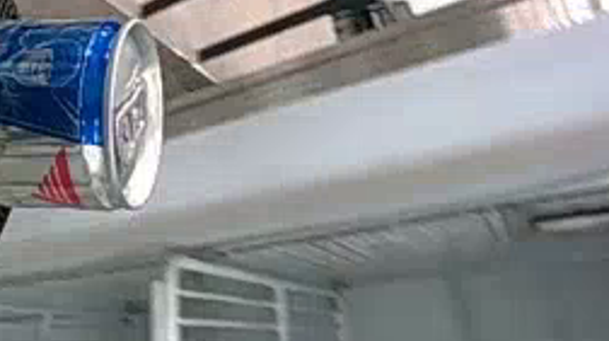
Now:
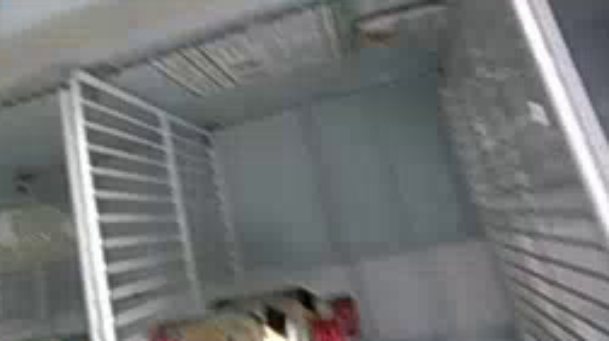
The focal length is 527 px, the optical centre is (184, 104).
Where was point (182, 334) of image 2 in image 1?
out of view
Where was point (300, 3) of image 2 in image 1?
[460, 210]
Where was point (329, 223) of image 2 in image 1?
out of view
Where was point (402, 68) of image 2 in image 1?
[596, 251]
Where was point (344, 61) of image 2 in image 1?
[514, 245]
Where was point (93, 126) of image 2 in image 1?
[194, 323]
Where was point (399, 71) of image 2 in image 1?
[592, 253]
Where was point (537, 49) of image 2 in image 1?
out of view
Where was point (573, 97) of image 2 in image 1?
out of view
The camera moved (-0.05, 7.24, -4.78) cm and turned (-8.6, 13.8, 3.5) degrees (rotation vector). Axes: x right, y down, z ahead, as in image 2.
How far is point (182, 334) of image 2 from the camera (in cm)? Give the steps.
Match in image 1: out of view, so can't triangulate
Depth by eye ≈ 34.8 cm
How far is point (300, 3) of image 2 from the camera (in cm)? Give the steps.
Match in image 1: (460, 210)
Lens distortion: small
With the camera's turn undone = (460, 210) rotated by (8.6, -13.8, -3.5) degrees = (314, 112)
Parallax in y = 112 - 3 = 109 px
Pixels from centre = 112 - 104 = 8 px
Depth = (focal length * move down - pixels from centre * move ahead) / parallax = (527 * 7.24 - 8 * (-4.78)) / 109 = (3815.48 - (-38.24)) / 109 = 3853.72 / 109 = 35.4 cm
